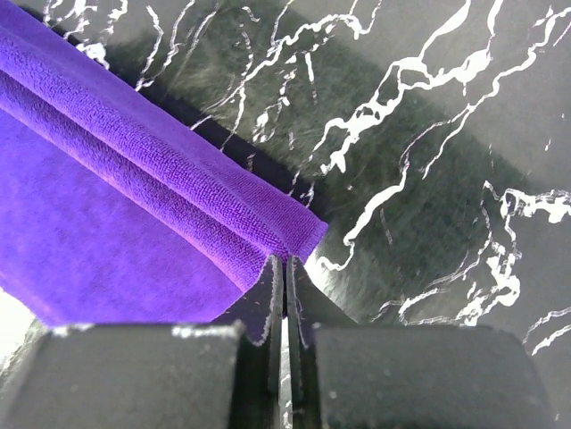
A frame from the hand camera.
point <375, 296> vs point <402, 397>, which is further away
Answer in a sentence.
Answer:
Point <375, 296> is the farther one.
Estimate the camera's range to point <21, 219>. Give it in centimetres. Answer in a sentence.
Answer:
I'd estimate 27.8 centimeters.
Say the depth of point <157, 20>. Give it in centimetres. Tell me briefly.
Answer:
23.8 centimeters.
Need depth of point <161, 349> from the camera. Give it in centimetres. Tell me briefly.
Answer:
Depth: 3.3 centimeters.
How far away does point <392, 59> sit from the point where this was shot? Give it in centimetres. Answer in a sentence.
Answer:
Point <392, 59> sits about 21.2 centimeters away.
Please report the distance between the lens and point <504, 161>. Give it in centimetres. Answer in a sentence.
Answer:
The camera is 20.7 centimeters from point <504, 161>.
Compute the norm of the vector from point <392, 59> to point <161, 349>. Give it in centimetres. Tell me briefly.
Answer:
Close to 22.3 centimeters.
